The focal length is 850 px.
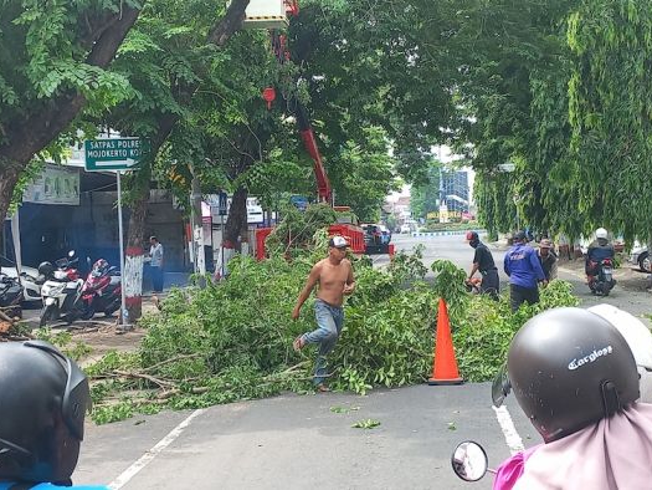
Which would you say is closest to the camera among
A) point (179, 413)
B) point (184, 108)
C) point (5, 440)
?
point (5, 440)

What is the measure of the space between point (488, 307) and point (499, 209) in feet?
123

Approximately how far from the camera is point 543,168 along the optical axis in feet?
78.3

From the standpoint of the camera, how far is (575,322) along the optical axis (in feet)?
6.87

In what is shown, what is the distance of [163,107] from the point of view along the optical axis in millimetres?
12869

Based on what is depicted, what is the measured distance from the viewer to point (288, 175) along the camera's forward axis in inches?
739

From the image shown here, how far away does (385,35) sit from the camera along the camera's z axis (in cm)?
1891

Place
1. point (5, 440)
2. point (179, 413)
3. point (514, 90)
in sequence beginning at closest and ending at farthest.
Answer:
point (5, 440)
point (179, 413)
point (514, 90)

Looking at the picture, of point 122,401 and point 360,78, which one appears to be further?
point 360,78

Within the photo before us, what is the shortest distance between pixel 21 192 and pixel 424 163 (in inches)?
926

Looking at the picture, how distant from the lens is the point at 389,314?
36.2 feet

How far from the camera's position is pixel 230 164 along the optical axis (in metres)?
20.4

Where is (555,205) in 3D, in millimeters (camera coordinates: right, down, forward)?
(6777, -1155, 24791)

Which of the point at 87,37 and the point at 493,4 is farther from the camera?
the point at 493,4

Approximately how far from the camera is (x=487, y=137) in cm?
2625

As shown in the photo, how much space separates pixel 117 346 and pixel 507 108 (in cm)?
1461

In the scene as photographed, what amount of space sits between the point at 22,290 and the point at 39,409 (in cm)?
1753

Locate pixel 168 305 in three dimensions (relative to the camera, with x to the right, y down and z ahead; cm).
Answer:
(-232, 89, 1264)

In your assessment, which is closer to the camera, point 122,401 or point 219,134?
point 122,401

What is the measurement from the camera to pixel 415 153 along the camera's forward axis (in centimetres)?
3253

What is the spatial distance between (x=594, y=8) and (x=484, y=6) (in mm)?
3356

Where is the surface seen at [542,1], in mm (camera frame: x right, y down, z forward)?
(4775, -5369, 18585)

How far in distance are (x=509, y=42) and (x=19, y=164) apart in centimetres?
1208
